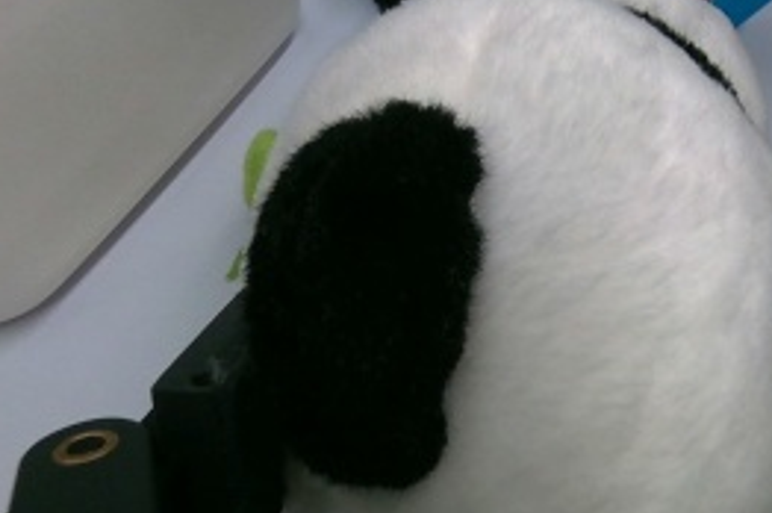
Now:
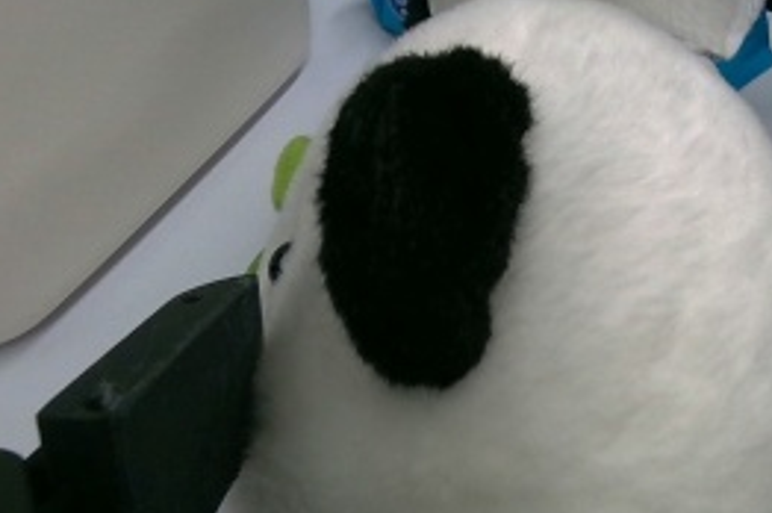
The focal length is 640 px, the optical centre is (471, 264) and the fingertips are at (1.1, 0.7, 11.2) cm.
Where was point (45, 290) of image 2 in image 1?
[48, 267]
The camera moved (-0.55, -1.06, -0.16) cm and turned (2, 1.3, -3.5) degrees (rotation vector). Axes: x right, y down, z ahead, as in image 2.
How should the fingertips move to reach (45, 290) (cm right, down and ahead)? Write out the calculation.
Same point in image 1: (48, 267)
Lens distortion: small
Without the rotation = (48, 267) rotated by (-2, -1.3, 3.5) degrees = (27, 263)
Parallax in y = 263 - 290 = -27 px
Pixels from centre = 263 - 264 = -1 px
Depth = (focal length × move down - pixels from centre × move ahead) / parallax = (640 × (-1.06) - (-1) × (-0.16)) / (-27) = (-678.4 - 0.16) / (-27) = -678.56 / (-27) = 25.1 cm
Right of the camera ≈ -16.9 cm
Down from the camera ≈ 1.0 cm
Offset = (right, down, depth) - fingertips = (-16.9, 1.0, 25.1) - (1.1, 0.7, 11.2) = (-18.0, 0.3, 13.9) cm
Would the fingertips close on that exact spot? no
